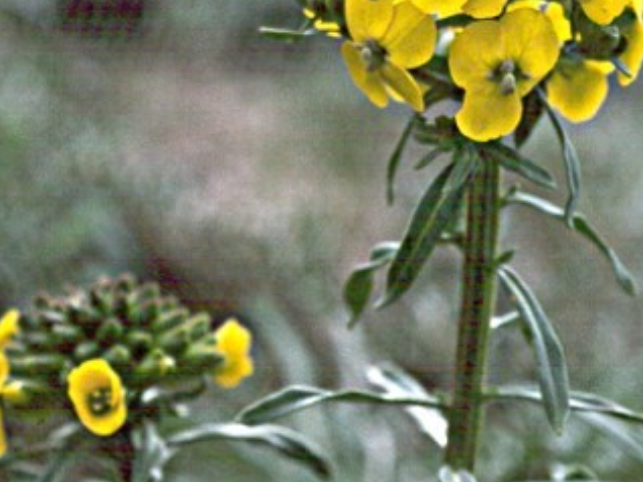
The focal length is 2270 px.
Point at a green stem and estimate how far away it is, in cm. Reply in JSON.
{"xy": [453, 458], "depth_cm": 36.0}
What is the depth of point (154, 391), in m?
0.367
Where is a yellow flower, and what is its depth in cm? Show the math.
Pixel: (500, 69)
Edge pixels: (466, 136), (532, 9)
Span in the image = √((532 − 466)² + (136 − 9)²) = 143 px
Physical span ≈ 2.0 cm
Distance from the camera = focal length × physical span ÷ span in the image = 2270 × 2.0 ÷ 143 = 31.7 cm
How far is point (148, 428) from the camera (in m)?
0.363
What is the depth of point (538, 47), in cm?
32.1
